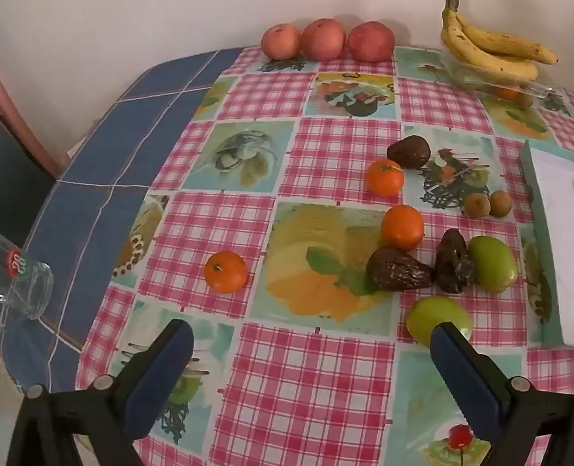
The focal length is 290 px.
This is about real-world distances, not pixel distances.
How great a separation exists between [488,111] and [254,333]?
400 mm

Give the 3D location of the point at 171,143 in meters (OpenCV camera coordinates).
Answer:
(-0.166, -0.127, 0.370)

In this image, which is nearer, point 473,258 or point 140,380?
point 140,380

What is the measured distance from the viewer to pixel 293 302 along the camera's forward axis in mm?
228

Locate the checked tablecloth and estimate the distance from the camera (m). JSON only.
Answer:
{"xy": [304, 398], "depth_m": 0.184}

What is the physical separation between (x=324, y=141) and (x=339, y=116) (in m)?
0.049

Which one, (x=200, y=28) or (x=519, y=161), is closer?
(x=519, y=161)

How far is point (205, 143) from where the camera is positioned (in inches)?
13.87

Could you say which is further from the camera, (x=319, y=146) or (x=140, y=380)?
(x=319, y=146)

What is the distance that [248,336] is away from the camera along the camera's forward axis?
219mm

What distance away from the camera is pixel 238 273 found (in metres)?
0.227

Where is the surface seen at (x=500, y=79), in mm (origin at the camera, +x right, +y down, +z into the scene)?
(293, -219, 272)

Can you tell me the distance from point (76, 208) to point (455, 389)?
1.583 ft

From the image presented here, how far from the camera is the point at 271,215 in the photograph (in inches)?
10.78

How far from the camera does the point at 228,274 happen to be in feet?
0.732

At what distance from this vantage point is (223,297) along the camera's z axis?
0.792ft

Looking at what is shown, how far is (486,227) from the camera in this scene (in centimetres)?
22.5

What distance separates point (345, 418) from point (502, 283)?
6.27 inches
